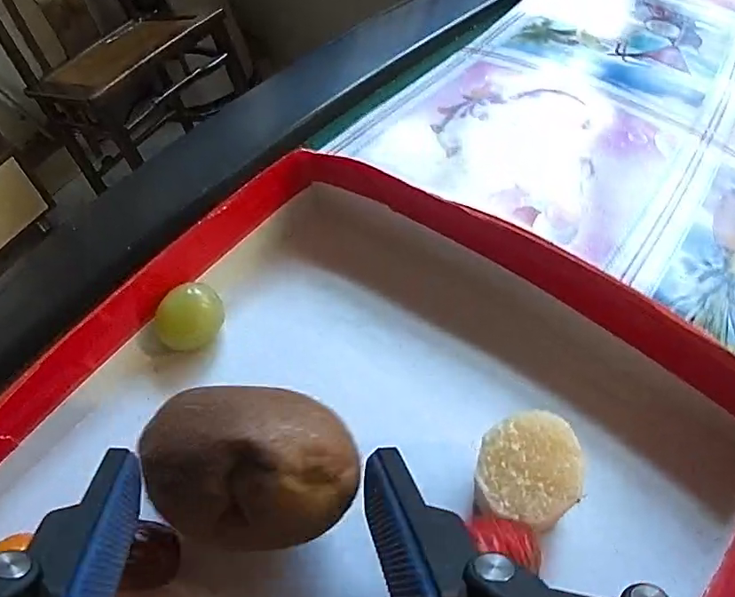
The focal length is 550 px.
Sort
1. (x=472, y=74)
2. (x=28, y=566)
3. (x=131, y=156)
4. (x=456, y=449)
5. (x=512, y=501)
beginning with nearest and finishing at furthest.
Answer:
(x=28, y=566) → (x=512, y=501) → (x=456, y=449) → (x=472, y=74) → (x=131, y=156)

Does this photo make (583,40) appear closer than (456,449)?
No

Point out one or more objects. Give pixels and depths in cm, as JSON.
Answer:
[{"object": "brown kiwi", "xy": [249, 481], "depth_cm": 11.0}, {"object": "chair", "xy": [114, 70], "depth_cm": 106.1}]

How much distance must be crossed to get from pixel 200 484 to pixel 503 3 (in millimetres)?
353

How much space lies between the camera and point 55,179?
1494 millimetres

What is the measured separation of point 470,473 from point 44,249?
22.3 centimetres

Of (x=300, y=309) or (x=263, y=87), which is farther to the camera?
(x=263, y=87)

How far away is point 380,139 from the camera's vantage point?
0.25 m

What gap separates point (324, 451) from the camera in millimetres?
117

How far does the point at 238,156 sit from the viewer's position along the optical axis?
252mm

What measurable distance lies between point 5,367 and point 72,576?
0.17m

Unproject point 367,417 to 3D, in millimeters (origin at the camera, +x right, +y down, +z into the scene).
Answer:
(1, 35, 159)

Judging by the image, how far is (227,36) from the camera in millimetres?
1222

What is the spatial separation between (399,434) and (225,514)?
0.06 metres

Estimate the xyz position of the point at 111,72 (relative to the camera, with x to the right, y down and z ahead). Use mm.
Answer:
(-549, -521, 1055)

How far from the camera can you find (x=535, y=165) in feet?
0.73

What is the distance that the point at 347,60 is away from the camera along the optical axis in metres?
0.30

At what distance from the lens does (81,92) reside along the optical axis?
40.34 inches
